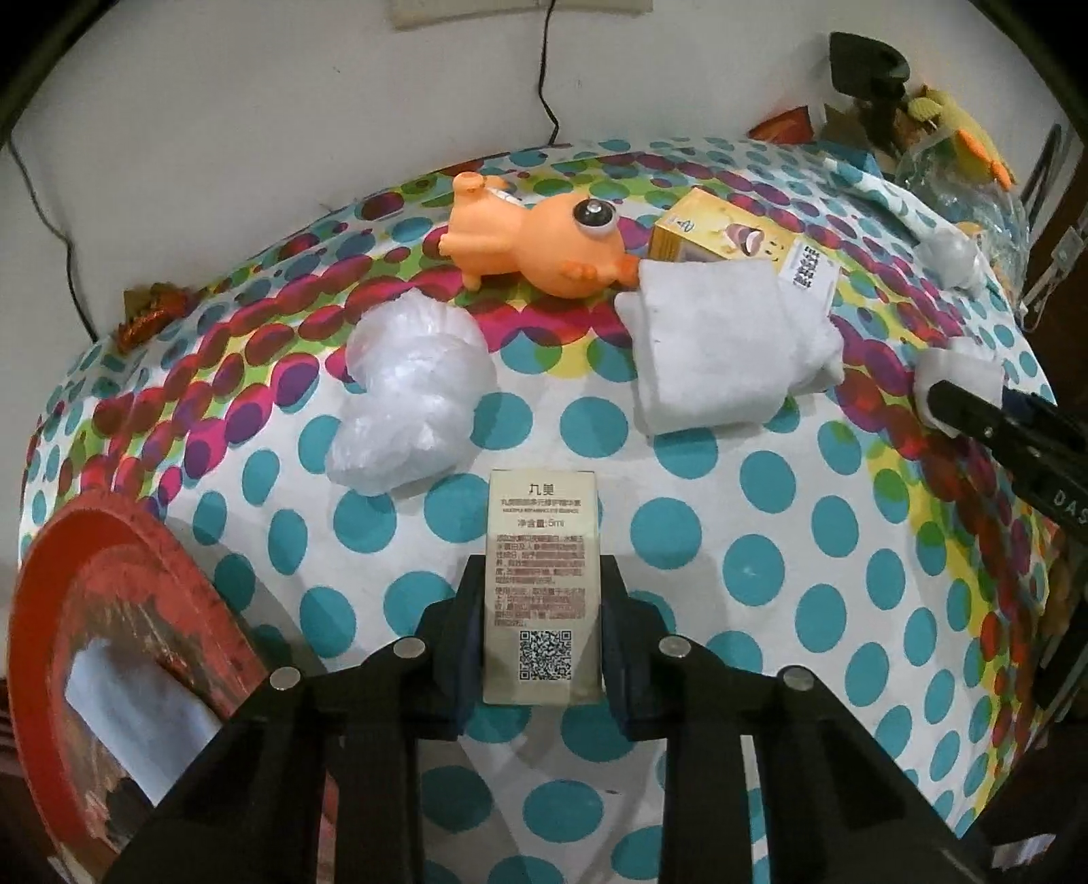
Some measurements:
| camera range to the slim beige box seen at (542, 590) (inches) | 4 |
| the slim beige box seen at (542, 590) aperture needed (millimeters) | 27 |
